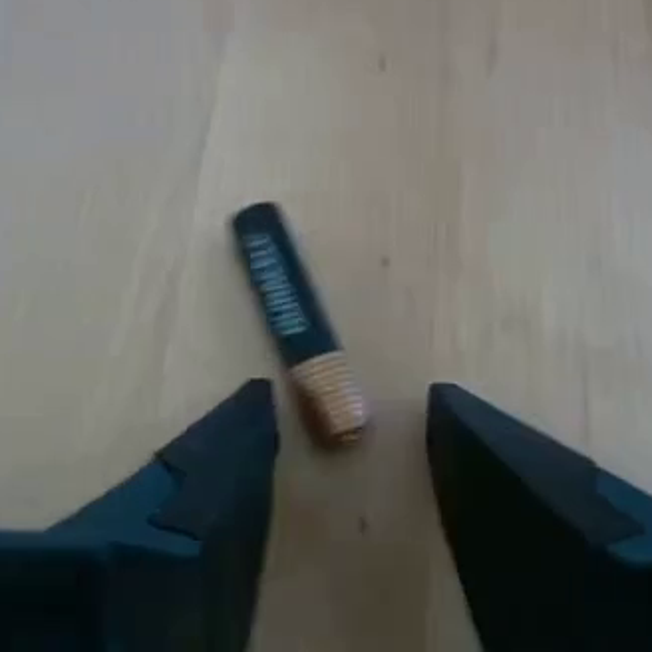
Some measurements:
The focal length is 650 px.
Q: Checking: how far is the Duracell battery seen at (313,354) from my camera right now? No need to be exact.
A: Looks like 9 cm.
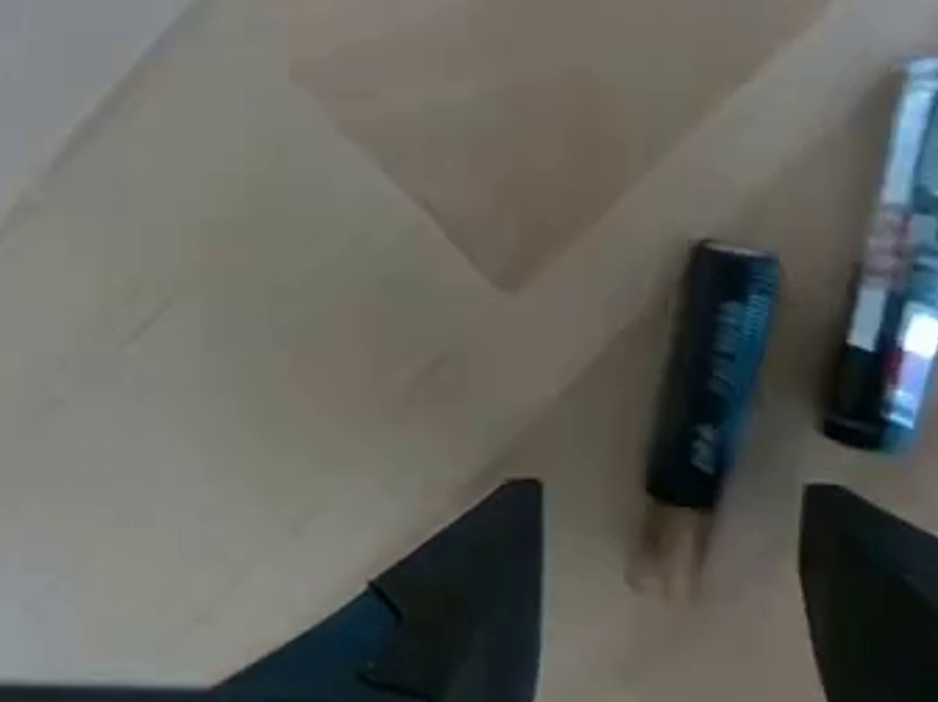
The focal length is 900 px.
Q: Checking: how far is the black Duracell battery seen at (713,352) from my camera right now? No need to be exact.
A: Looks like 10 cm.
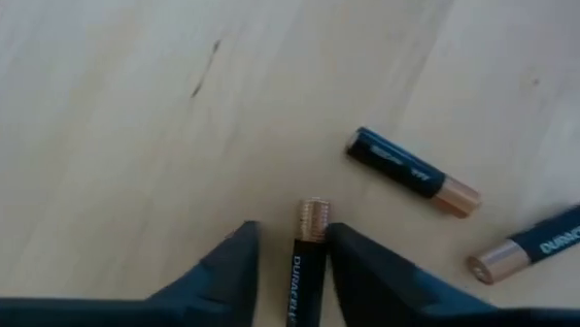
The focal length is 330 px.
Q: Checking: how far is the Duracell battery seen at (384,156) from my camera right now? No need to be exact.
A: Looks like 9 cm.
